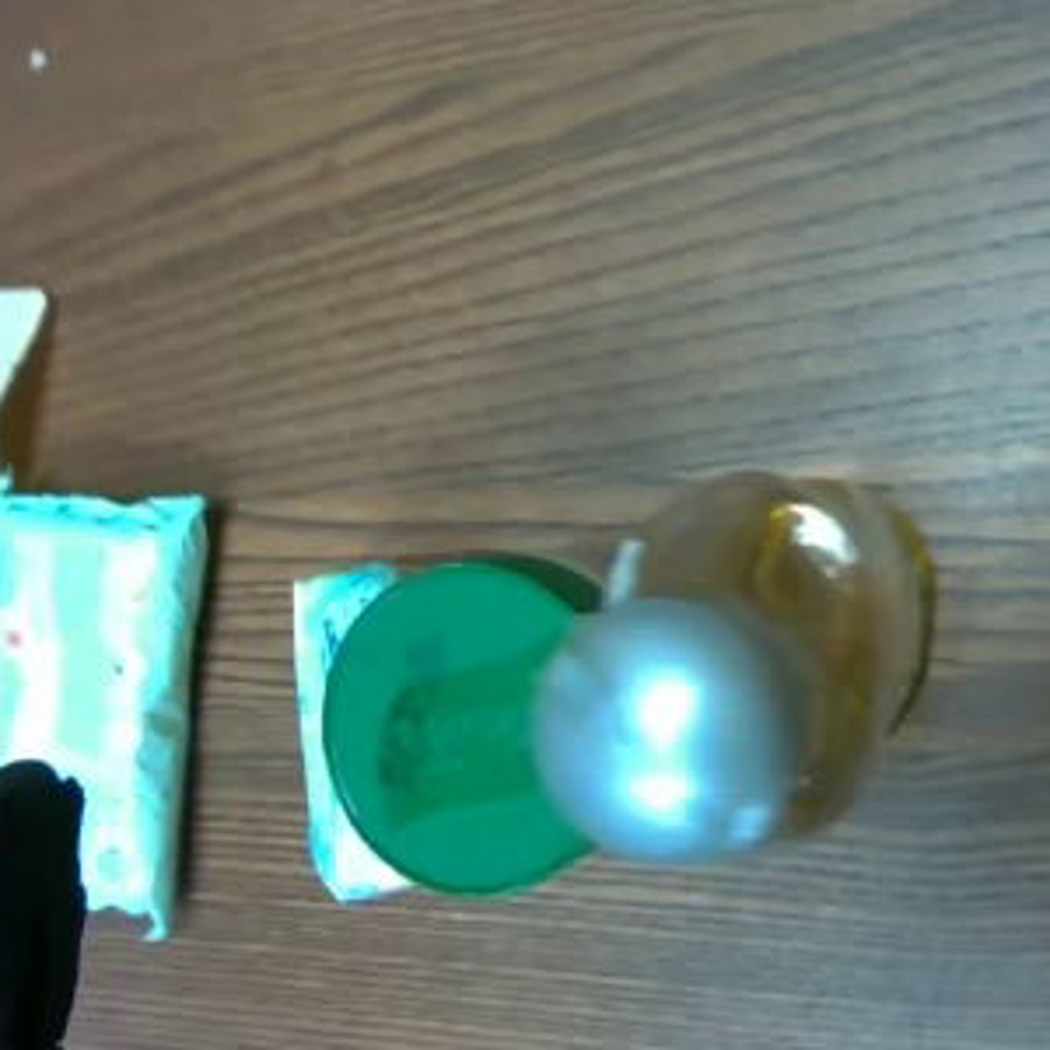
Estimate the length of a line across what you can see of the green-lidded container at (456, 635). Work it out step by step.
Physical span ≈ 6.4 cm
Edge pixels: (452, 890), (465, 561)
Span in the image = √((465 − 452)² + (890 − 561)²) = 329 px
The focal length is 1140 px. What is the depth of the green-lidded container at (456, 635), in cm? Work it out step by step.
Depth = focal length × physical span ÷ span in the image = 1140 × 6.4 ÷ 329 = 22.2 cm
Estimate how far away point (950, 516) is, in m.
0.280
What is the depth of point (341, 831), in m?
0.259
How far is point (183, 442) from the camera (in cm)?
34.7
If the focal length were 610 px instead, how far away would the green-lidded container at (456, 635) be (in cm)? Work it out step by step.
Depth = focal length × physical span ÷ span in the image = 610 × 6.4 ÷ 329 = 11.9 cm
